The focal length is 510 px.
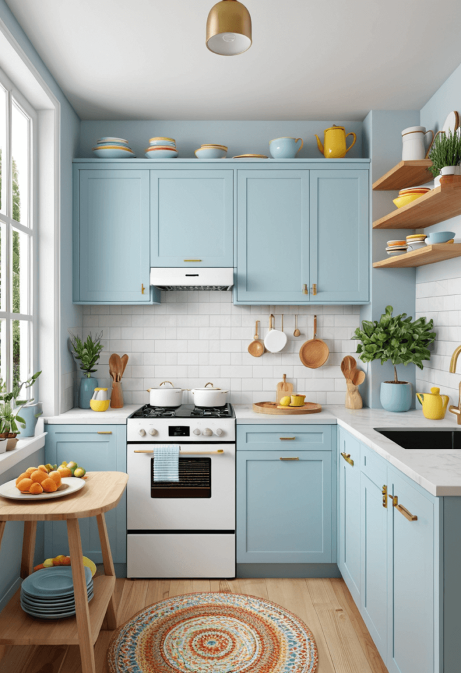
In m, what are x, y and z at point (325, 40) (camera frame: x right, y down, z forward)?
(0.47, -1.48, 2.55)

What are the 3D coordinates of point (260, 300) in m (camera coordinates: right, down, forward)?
(0.19, -0.24, 3.36)

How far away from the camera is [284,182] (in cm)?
334

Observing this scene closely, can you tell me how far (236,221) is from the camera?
3342 mm

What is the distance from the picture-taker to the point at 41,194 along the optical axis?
3.07 metres

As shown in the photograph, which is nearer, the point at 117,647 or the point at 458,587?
the point at 458,587

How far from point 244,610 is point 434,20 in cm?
305

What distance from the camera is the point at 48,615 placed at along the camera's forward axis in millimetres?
2055

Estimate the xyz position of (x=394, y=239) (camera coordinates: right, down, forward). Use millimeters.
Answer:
(1085, -643, 3387)

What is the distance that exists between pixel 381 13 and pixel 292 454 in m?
2.31

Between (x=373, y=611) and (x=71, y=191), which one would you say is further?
(x=71, y=191)

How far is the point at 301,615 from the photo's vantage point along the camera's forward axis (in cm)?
264

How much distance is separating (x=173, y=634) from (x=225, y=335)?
6.21 feet

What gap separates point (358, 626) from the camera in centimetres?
254

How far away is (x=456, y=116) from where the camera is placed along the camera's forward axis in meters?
2.73

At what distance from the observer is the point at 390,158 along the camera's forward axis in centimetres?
336

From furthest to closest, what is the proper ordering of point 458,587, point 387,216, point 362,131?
point 362,131 > point 387,216 > point 458,587

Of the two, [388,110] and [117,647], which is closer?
[117,647]

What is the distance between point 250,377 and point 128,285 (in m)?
1.07

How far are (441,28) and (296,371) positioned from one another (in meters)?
2.17

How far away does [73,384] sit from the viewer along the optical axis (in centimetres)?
350

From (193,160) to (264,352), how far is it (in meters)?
1.39

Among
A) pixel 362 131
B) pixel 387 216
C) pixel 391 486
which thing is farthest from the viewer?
pixel 362 131
